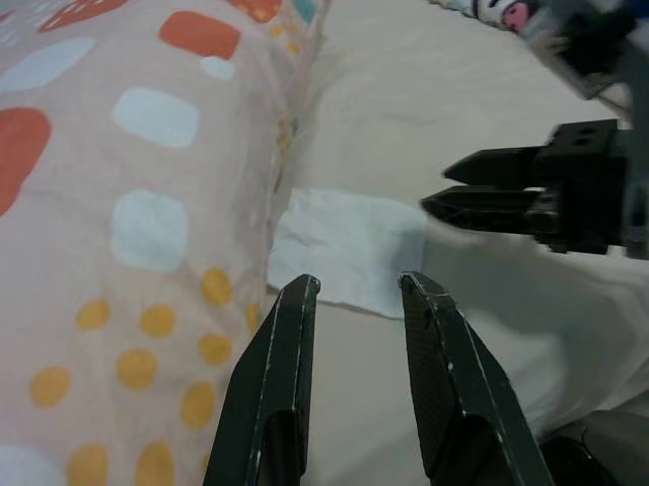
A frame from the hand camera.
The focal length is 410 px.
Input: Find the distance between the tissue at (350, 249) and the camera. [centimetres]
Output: 29.8
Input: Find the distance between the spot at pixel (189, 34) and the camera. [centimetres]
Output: 27.6
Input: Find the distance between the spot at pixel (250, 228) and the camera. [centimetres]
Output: 22.0
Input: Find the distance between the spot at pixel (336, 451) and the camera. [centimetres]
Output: 21.4
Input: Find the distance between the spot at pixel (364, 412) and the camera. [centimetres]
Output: 22.5
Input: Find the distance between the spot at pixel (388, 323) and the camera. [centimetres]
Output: 25.9
